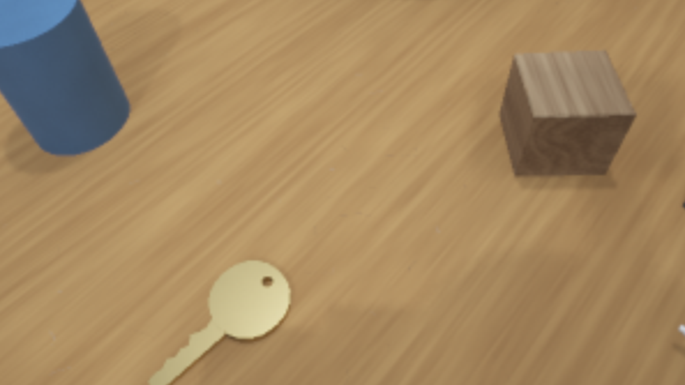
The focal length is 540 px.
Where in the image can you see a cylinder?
(47,63)

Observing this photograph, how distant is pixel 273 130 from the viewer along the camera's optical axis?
226 millimetres

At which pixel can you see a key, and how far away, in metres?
(234, 316), 0.175 metres

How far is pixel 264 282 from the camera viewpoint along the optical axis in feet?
0.606

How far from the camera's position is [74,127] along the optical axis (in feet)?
0.692

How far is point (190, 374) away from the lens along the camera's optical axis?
6.62 inches

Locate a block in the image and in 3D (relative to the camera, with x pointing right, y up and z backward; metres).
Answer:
[563, 114], at (0.070, 0.027, -0.181)
